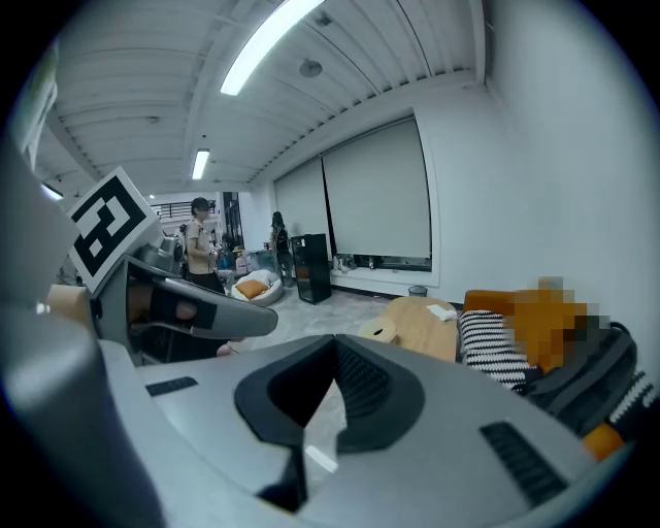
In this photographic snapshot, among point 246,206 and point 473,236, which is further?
point 246,206

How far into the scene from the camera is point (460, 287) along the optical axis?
1.483 m

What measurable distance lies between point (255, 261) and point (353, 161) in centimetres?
324.0

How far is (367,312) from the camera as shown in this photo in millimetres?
1891

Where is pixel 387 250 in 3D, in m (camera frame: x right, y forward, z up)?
(0.770, 2.201, 0.149)

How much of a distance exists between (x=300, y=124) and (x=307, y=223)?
74.20 inches

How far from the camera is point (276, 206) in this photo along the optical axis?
3886mm

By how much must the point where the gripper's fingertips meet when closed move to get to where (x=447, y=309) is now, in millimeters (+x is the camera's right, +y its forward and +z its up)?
(783, 801, -291)

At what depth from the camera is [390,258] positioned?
244.5 centimetres

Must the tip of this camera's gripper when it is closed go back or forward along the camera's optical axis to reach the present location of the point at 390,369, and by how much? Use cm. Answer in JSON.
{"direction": "back", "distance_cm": 4.2}

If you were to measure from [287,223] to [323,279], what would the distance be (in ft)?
6.892

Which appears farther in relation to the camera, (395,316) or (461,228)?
(461,228)

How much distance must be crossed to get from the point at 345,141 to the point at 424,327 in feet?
9.080

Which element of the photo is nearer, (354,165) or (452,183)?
(452,183)

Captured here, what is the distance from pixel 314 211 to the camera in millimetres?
3058

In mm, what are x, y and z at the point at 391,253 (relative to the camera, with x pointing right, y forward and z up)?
(822, 2169, 102)

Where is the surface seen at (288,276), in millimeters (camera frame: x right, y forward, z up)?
(-991, 3213, -356)

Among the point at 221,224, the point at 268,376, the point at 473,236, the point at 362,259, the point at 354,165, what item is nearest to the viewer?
the point at 268,376

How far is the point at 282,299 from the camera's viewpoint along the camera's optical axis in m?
2.584

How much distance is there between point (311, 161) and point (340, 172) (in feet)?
2.709

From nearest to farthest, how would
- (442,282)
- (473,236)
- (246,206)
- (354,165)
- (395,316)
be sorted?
(395,316) → (473,236) → (442,282) → (354,165) → (246,206)

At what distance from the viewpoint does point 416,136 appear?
5.064 feet

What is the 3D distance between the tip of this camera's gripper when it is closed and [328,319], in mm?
1869

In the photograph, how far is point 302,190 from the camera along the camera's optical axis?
123.70 inches

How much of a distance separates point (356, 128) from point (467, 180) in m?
1.670

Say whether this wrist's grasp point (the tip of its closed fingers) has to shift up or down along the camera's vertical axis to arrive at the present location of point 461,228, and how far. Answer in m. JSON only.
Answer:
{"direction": "up", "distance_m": 0.396}

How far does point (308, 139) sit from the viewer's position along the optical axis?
2426 mm
